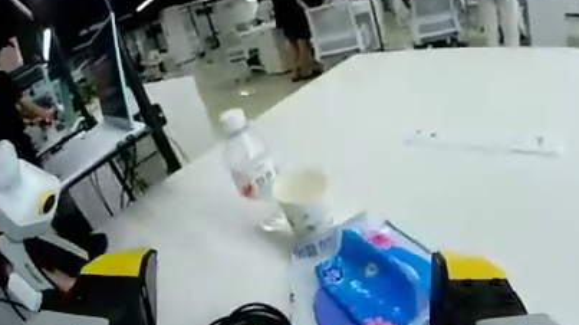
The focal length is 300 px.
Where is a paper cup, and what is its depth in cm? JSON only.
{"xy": [299, 191], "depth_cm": 35.8}
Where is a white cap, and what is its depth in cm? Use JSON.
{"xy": [233, 120], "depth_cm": 37.2}
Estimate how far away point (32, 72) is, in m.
3.496
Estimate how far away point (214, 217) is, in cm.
48.5
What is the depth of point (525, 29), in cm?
213.4
